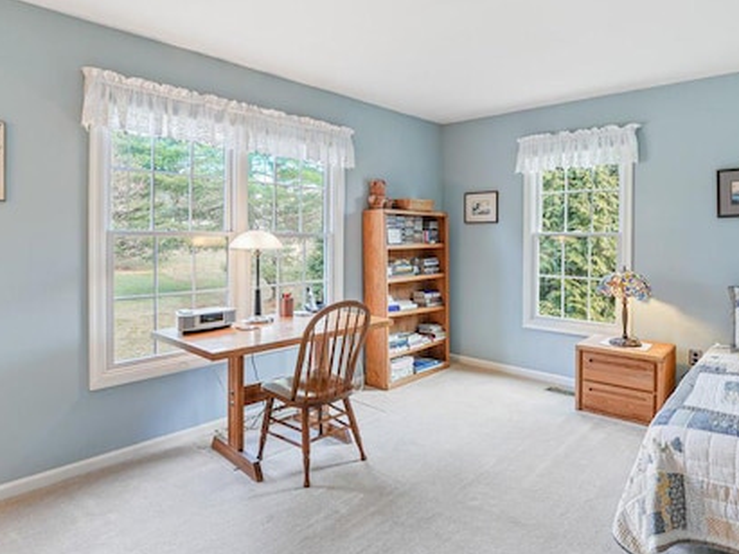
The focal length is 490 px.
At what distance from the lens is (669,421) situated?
2.01 metres

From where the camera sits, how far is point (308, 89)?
151 inches

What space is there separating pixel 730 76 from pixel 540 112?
4.88 ft

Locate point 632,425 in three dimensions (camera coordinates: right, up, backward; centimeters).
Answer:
(183, -102, -328)

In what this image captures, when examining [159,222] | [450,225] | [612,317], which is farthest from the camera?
[450,225]

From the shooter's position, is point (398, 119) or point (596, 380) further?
point (398, 119)

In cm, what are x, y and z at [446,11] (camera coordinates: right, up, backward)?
(41, 141, -243)

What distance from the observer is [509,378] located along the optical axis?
4443 millimetres

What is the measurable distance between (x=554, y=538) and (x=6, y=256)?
2.95m

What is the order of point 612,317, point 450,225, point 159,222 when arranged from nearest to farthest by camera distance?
point 159,222 < point 612,317 < point 450,225

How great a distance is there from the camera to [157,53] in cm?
304

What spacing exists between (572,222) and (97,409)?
146 inches

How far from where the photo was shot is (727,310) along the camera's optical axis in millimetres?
3301

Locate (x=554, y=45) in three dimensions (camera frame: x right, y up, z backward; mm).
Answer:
(1155, 1438, -2800)

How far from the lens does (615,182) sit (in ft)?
12.6

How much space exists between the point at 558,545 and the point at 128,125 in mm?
3104

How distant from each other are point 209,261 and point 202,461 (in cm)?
123

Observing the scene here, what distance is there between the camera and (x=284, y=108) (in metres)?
3.69

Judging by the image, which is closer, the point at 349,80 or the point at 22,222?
the point at 22,222

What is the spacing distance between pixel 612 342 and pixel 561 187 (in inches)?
57.7

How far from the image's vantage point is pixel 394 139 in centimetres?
455

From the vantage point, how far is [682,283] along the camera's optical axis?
3.49 metres

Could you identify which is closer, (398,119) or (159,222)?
(159,222)
